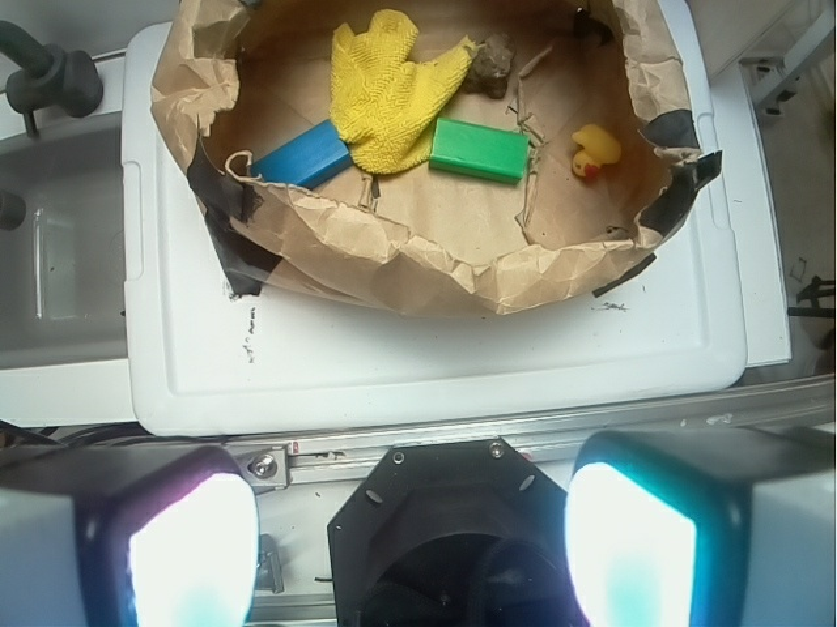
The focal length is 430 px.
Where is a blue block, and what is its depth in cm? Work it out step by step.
Location: (302, 156)
Endpoints: (289, 143), (315, 186)
Apparent span = sqrt((315 - 289)**2 + (186 - 143)**2) = 50 px
Physical span ~ 3.3 cm
Distance from the camera = focal length * physical span / apparent span = 430 * 3.3 / 50 = 28.4 cm
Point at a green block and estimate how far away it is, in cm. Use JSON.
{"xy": [479, 149], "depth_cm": 27.2}
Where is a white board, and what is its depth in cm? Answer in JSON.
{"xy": [430, 366], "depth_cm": 28.2}
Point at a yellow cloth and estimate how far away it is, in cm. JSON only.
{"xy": [387, 86], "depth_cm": 25.8}
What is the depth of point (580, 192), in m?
0.282
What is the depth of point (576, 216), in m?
0.281
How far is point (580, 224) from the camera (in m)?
0.281
